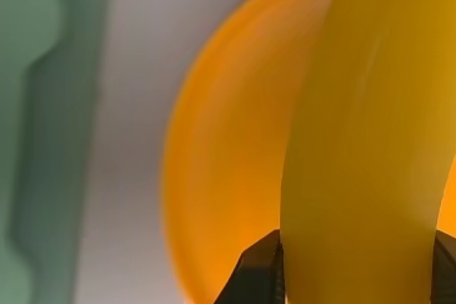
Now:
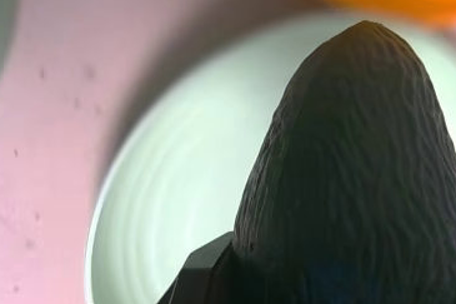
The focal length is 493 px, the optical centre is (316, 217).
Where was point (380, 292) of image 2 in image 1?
moved
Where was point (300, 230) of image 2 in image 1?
moved
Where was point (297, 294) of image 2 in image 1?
moved
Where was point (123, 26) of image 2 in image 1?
out of view
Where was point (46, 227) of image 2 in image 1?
out of view
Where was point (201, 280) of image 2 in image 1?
on the gripper
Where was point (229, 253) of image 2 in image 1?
on the gripper
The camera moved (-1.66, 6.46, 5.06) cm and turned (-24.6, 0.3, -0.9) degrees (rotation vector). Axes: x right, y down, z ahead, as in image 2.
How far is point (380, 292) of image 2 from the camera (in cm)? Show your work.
Match in image 1: it moved, so can't triangulate
Depth ≈ 8.8 cm
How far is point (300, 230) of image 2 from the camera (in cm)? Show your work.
Match in image 1: it moved, so can't triangulate
Depth ≈ 9.0 cm
